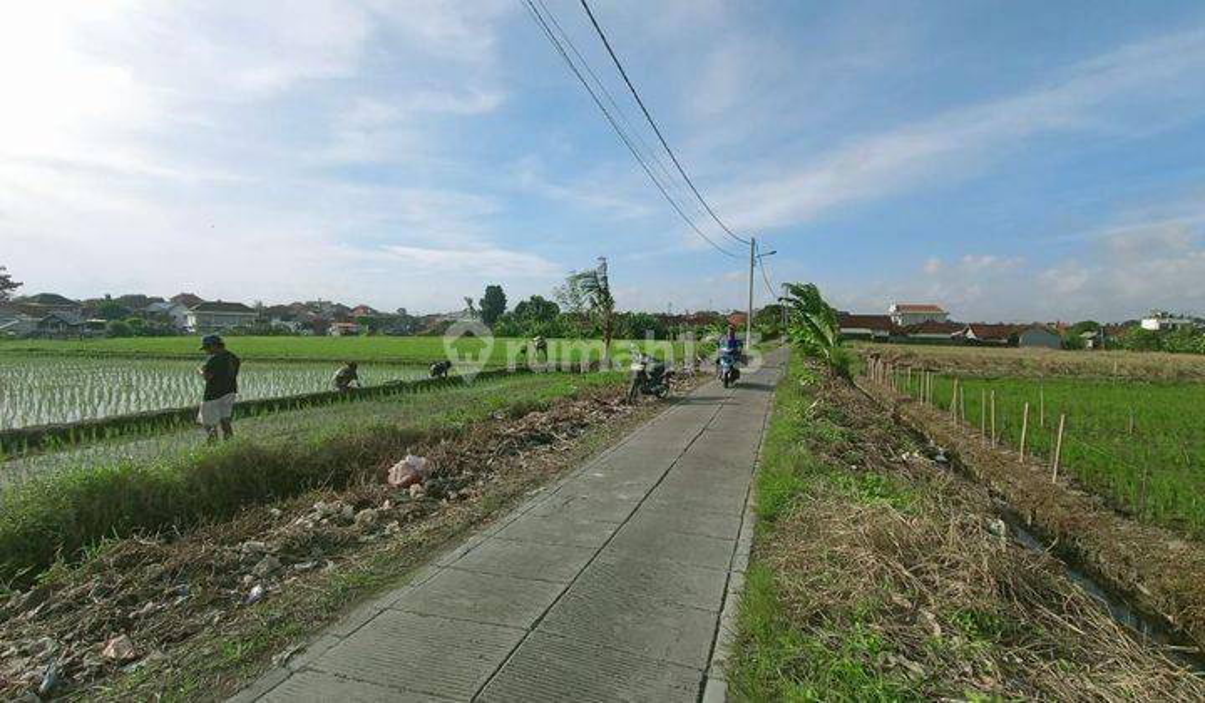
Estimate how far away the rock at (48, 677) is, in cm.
307.0
